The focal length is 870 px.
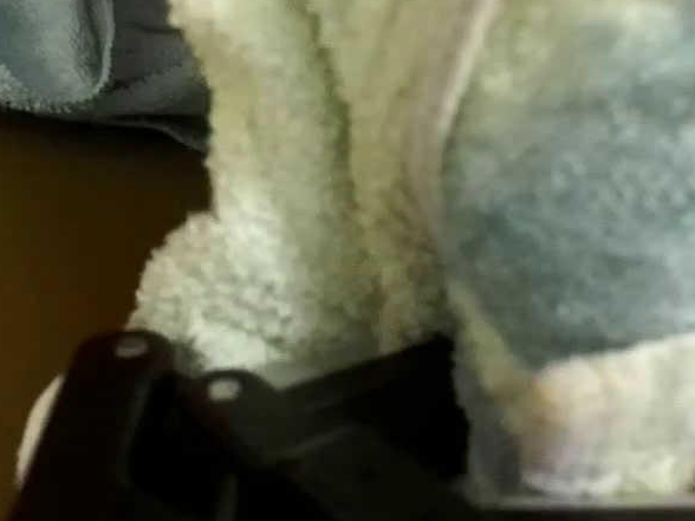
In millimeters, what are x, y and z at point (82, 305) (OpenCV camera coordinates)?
(-72, 12, 237)

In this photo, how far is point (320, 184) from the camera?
0.435 ft

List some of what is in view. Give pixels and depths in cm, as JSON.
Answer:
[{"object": "towel", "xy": [290, 110], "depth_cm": 12.9}]

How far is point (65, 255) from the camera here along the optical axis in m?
0.26

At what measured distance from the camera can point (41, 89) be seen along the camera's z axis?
321mm

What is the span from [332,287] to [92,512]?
5.6 centimetres

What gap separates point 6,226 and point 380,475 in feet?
0.69

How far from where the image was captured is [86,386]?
0.373 ft

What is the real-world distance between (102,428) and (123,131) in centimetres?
28.8

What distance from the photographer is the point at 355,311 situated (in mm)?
139

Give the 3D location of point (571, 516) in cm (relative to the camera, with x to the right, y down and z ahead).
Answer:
(2.4, 2.7, 9.2)

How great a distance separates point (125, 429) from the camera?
105mm

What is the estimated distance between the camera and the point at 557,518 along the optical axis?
0.09 m

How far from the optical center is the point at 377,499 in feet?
0.28

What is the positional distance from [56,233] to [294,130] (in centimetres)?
16.5
